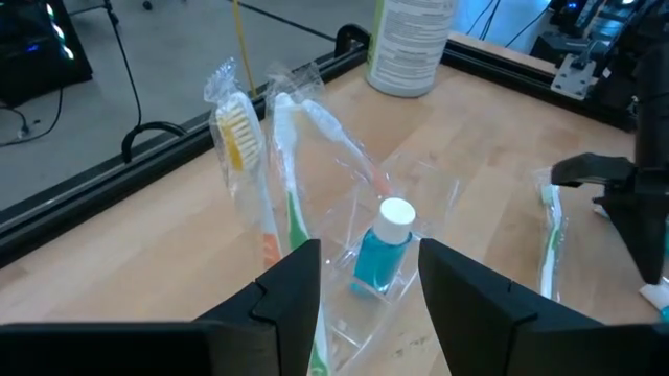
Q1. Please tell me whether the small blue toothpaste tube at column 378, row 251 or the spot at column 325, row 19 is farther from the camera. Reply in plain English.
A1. As for the small blue toothpaste tube at column 378, row 251 and the spot at column 325, row 19, the farther away is the spot at column 325, row 19.

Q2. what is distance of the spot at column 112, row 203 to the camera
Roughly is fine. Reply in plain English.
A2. The spot at column 112, row 203 lies at roughly 12 inches from the camera.

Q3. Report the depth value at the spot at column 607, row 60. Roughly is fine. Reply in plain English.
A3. The distance between the lens and the spot at column 607, row 60 is 20 inches.

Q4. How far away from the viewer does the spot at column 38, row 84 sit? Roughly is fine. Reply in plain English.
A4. From the look of it, the spot at column 38, row 84 is 73 inches from the camera.

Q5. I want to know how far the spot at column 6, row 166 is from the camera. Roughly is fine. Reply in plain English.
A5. From the look of it, the spot at column 6, row 166 is 58 inches from the camera.

